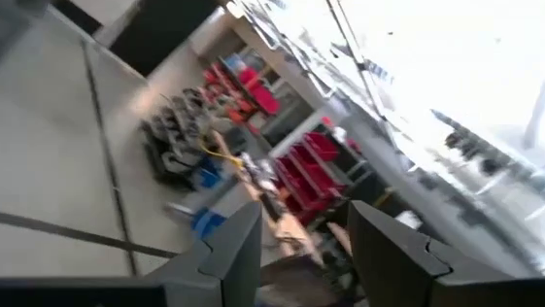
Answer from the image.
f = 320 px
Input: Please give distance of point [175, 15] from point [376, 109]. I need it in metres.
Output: 3.279
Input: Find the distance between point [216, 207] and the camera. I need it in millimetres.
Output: 3341
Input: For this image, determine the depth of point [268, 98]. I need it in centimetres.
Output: 302.2
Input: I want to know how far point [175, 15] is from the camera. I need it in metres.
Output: 4.549
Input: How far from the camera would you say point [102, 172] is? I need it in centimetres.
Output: 247.5
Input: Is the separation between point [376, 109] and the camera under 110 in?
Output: no
